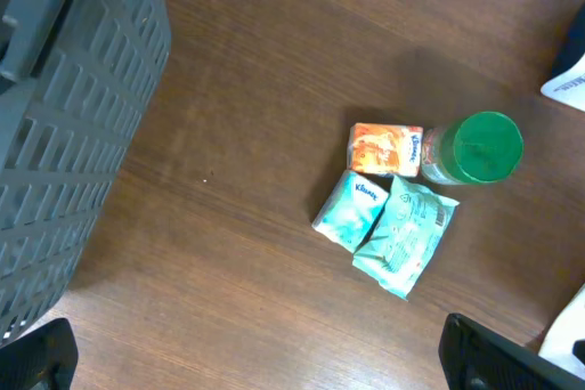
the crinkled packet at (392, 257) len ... 4in.
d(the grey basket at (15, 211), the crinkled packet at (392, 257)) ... 13in.
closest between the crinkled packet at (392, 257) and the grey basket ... The grey basket.
